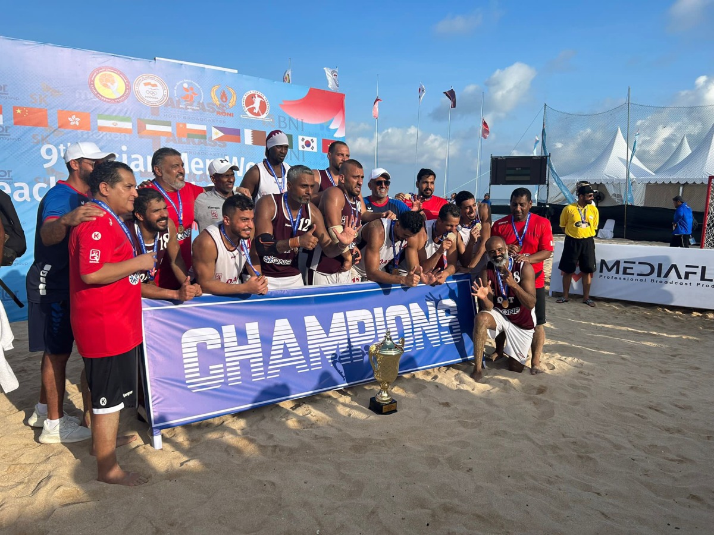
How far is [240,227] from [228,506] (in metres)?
1.94

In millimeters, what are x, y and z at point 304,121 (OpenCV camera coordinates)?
(-1187, -3294, 10148)

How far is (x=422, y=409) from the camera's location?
4.12m

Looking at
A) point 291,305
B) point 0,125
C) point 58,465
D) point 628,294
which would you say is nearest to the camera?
point 58,465

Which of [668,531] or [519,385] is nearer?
[668,531]

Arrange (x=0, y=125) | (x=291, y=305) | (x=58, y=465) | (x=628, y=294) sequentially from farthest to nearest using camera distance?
(x=628, y=294), (x=0, y=125), (x=291, y=305), (x=58, y=465)

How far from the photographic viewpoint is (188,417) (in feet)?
11.8

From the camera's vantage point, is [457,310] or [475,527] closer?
[475,527]

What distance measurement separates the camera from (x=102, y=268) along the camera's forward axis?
259 centimetres

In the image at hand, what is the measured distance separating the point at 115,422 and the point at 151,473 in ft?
1.56

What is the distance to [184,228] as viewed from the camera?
13.8 ft

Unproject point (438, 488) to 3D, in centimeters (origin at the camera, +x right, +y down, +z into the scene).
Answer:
(54, 145, 295)

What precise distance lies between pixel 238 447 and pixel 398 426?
1.30 metres

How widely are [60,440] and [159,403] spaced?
31.7 inches

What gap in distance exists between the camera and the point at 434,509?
2750 mm

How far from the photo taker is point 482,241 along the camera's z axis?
5344 mm

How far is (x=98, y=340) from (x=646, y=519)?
346cm

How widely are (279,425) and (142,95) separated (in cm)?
686

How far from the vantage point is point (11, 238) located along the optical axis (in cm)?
355

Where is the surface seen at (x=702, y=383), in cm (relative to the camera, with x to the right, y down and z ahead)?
(376, 127, 489)

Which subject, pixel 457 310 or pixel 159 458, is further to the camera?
pixel 457 310

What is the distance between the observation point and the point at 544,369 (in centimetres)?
520

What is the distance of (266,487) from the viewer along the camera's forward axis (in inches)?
115
